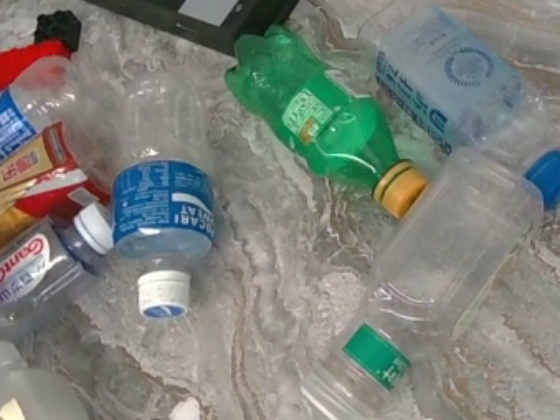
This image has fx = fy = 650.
<question>If y grows downward from the top of the photo, does the white cap at pixel column 161, row 290 have a smaller y than the white-capped bottle at pixel column 164, row 190?</question>
<answer>no</answer>
<question>Cutting a strip off one side of this photo to lose the green bottle at pixel column 337, row 128 but keep the white cap at pixel column 161, row 290, which side should I cut, left or right?</question>
<answer>right</answer>
<question>Suppose a robot must pull the white-capped bottle at pixel column 164, row 190, not push it, so it ends up further off-centre in the image. Which side of the white-capped bottle at pixel column 164, row 190 should the gripper hold, right or left?</question>
<answer>left</answer>
<question>To drag the white-capped bottle at pixel column 164, row 190 away from the centre of the photo, which way should it be pulled, right or left?</question>
<answer>left</answer>
<question>Would the gripper need to open less wide for the white-capped bottle at pixel column 164, row 190 than for the white cap at pixel column 161, row 290?</question>
<answer>no</answer>
<question>Rotate this image 180 degrees: would the white cap at pixel column 161, row 290 then appear lower than the green bottle at pixel column 337, row 128?</question>
<answer>no</answer>
